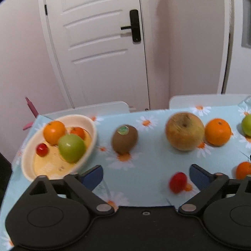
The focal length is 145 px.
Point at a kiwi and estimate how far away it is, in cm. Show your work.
Pixel: (125, 142)
Edges: (116, 153), (132, 126)
Span in the image = sqrt((132 - 116)**2 + (153 - 126)**2) = 31 px
Real span ~ 6.1 cm
Distance from the camera = focal length * real span / span in the image = 145 * 6.1 / 31 = 28.5 cm
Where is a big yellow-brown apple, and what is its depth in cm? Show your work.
Pixel: (185, 131)
Edges: (185, 111), (185, 151)
Span in the image = 151 - 111 = 40 px
Real span ~ 7.1 cm
Distance from the camera = focal length * real span / span in the image = 145 * 7.1 / 40 = 25.7 cm
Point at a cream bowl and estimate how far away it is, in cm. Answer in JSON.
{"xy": [90, 123], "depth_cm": 30.5}
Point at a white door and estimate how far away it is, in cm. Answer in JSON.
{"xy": [102, 48], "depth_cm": 96.3}
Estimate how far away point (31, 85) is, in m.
0.745
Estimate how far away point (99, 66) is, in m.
1.065
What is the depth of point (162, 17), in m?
0.821
